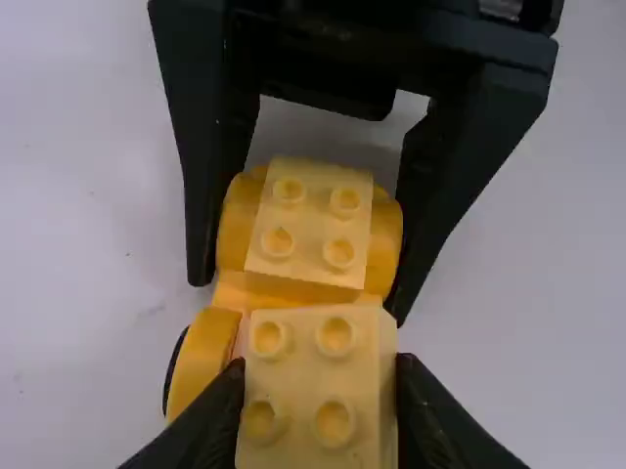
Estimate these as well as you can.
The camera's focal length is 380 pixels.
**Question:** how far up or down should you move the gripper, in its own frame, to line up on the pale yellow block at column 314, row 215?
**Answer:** up 3.1 cm

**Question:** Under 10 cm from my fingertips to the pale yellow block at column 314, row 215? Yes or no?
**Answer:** yes

